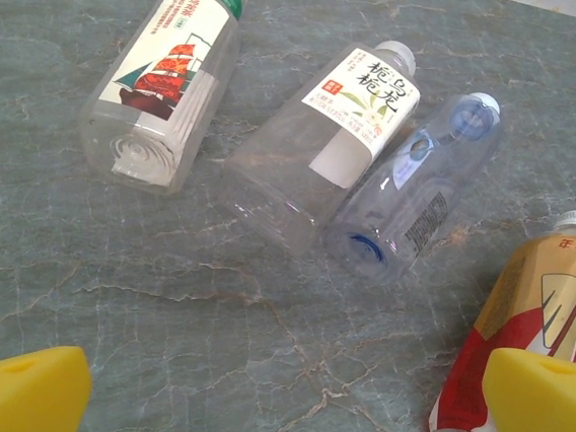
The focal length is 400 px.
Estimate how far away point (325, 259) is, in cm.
26.0
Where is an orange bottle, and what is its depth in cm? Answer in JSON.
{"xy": [529, 300], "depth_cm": 21.4}
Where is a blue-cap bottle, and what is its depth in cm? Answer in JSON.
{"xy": [423, 189], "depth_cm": 24.2}
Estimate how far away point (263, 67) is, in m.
0.333
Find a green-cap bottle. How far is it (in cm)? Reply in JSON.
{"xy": [164, 82], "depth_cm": 21.6}
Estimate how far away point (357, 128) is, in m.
0.251
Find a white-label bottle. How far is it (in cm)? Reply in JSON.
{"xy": [339, 128], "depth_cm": 24.8}
